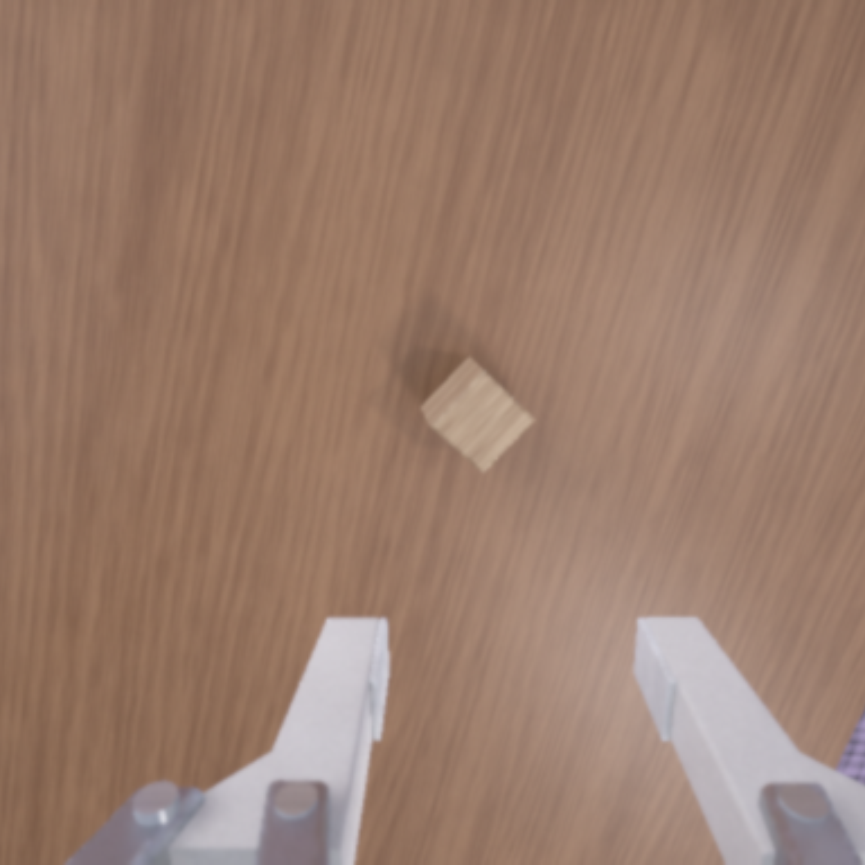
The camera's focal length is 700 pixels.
1. What direction, left or right, puts the gripper in line with the point at column 676, row 190?
right
2. Side offset from my fingertips to the point at column 296, row 262?
2.4 inches to the left
3. how far left right up down to get on the point at column 66, row 708
6.3 inches to the left / 4.6 inches down
